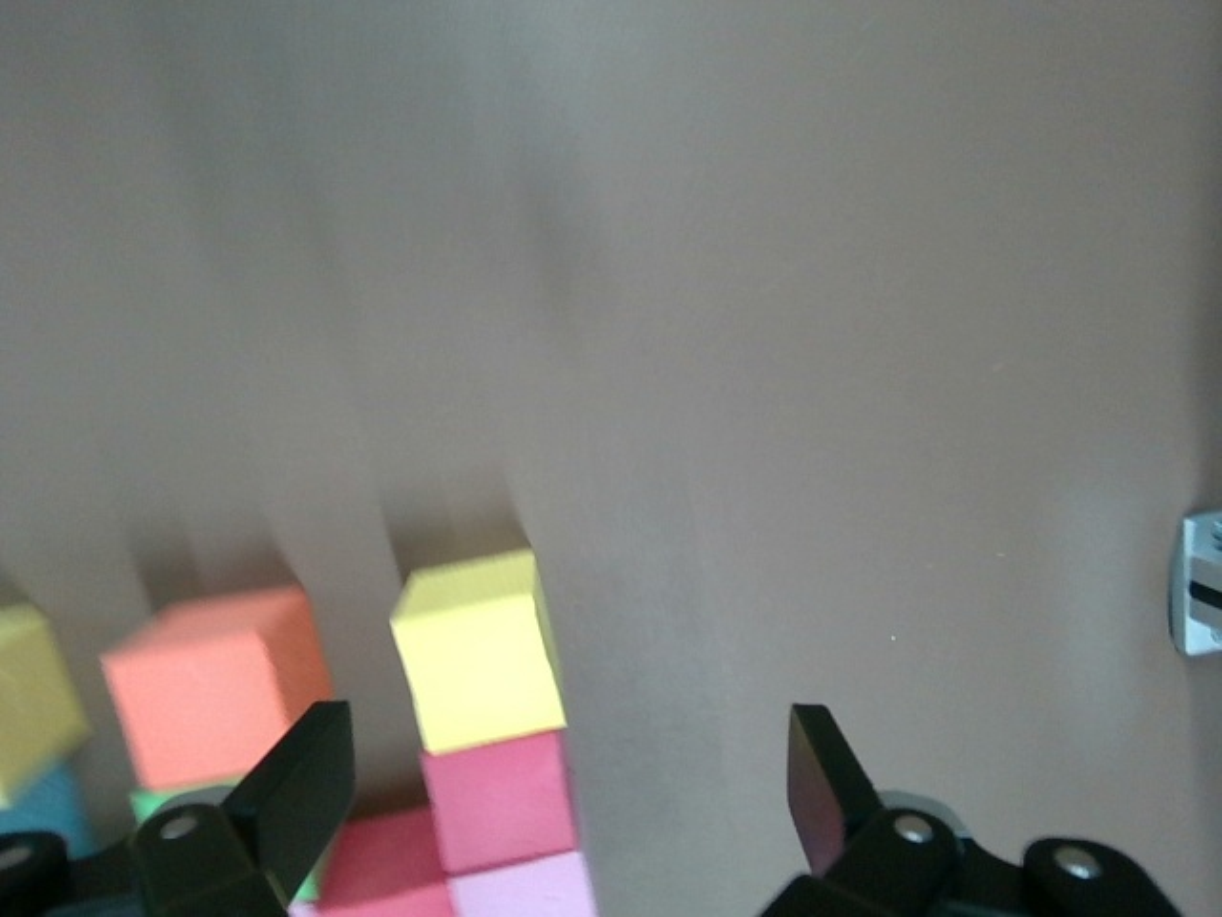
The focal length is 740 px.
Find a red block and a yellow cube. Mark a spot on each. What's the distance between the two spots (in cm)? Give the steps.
Red block: at (503, 807), depth ≈ 31.1 cm
Yellow cube: at (468, 621), depth ≈ 29.8 cm
Difference in the image plane ≈ 8.2 cm
Depth difference = 31.1 - 29.8 = 1.3 cm
Total distance = sqrt(difference in the image plane^2 + depth difference^2) = sqrt(8.2^2 + 1.3^2) = 8.3 cm
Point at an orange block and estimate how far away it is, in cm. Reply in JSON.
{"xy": [222, 673], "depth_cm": 30.1}
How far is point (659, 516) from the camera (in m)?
0.370
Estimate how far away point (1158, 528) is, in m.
0.400
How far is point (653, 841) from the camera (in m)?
0.403
